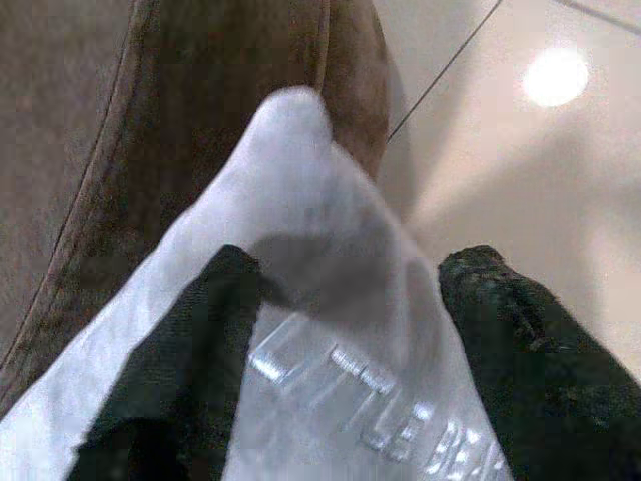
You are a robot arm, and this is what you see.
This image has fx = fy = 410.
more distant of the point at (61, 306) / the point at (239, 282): The point at (61, 306).
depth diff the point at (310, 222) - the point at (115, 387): 2.2 inches.
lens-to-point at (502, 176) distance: 16.6 inches.
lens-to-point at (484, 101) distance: 17.3 inches.
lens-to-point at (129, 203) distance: 7.9 inches.
